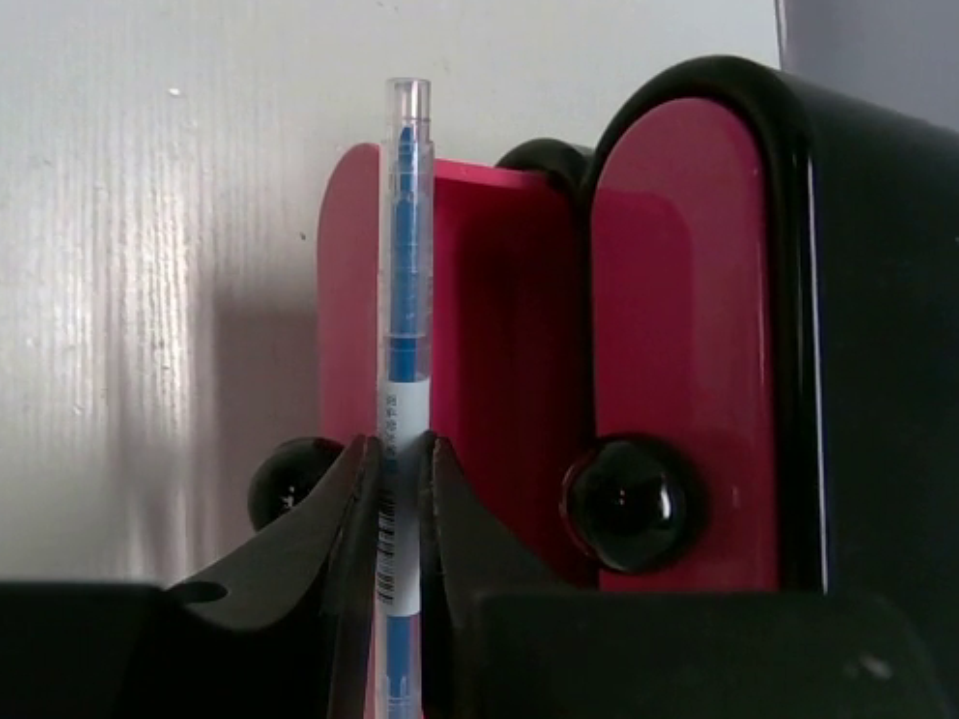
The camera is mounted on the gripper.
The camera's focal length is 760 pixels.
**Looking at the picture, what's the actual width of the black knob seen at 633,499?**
approximately 2.8 cm

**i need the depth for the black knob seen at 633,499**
approximately 15.5 cm

